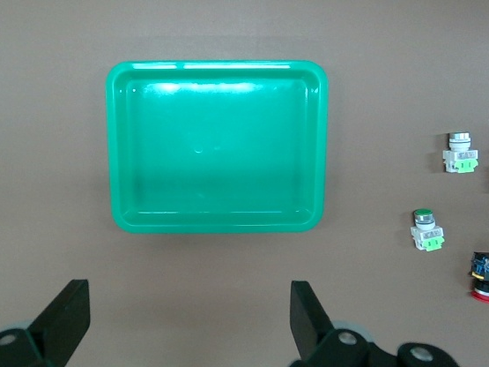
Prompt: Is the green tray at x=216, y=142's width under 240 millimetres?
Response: No.

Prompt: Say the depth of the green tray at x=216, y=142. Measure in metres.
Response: About 0.548 metres.

